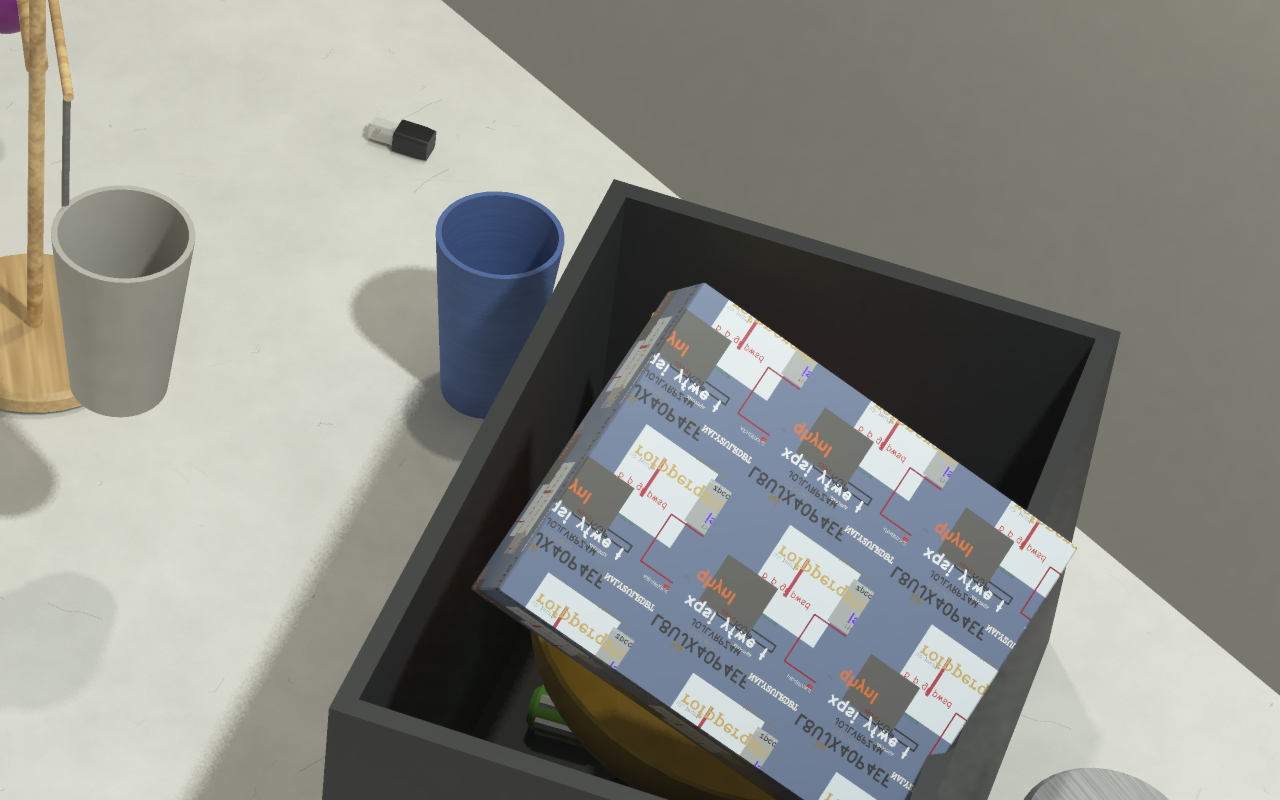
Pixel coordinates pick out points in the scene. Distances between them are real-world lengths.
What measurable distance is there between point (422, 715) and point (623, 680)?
7.02 inches

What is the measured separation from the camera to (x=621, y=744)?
2093 millimetres

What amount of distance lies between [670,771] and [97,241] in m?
0.385

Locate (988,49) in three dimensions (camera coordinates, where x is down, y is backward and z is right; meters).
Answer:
(-0.218, -2.916, 0.217)

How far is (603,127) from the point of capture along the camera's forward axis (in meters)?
3.284

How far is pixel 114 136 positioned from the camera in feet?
8.587

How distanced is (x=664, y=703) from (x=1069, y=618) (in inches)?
17.77

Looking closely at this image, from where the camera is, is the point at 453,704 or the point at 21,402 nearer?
the point at 453,704

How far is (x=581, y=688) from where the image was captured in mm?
2180

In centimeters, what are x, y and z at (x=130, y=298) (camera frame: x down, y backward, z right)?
(-4.8, -221.3, -24.1)

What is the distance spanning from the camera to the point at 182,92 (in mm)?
2649

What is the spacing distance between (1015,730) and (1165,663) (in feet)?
0.317

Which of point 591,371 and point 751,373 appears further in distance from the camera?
point 591,371

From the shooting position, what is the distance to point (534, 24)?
3.296 metres

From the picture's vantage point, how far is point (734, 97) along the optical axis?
3147 millimetres

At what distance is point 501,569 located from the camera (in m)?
2.034

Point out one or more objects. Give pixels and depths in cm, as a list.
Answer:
- plug (404, 137): 262.0 cm
